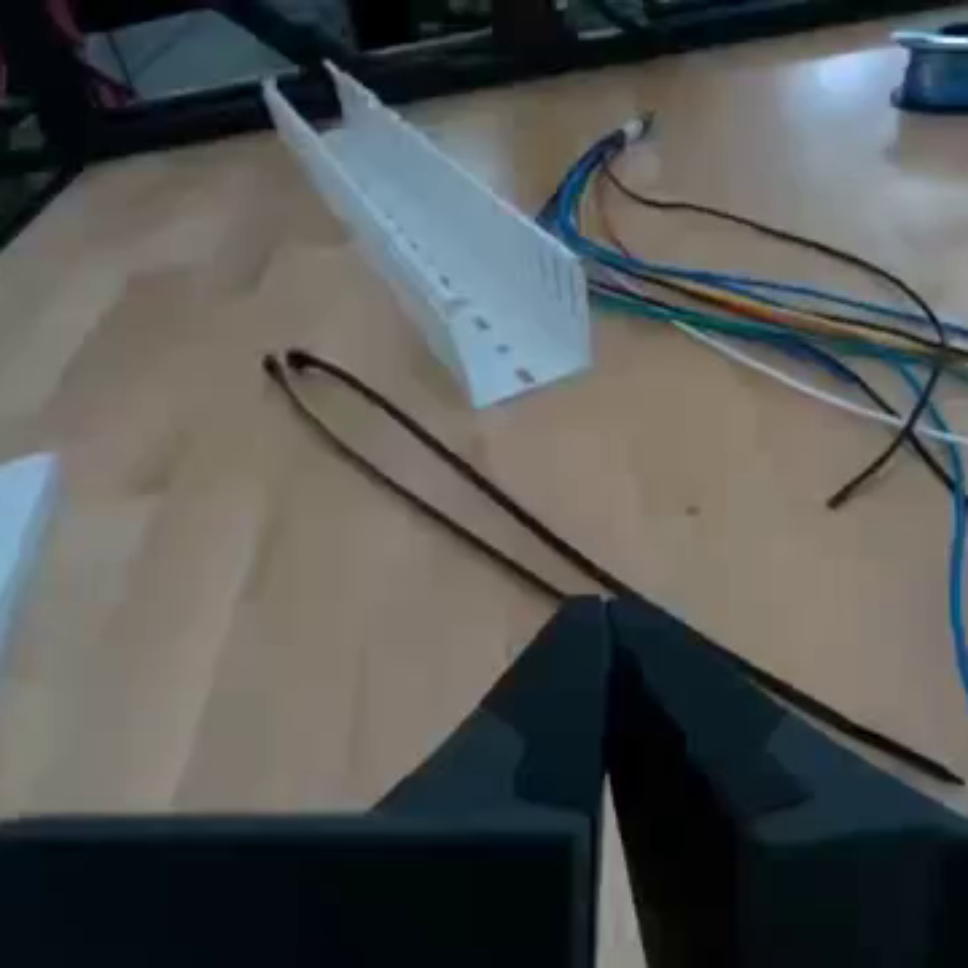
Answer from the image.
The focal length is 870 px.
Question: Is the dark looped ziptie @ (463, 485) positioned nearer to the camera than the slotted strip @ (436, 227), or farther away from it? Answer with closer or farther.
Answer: Closer

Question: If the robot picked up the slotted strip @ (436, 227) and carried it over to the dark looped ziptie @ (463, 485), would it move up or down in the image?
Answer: Down

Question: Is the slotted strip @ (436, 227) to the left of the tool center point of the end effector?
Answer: Yes

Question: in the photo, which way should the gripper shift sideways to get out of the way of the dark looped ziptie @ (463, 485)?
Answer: Right

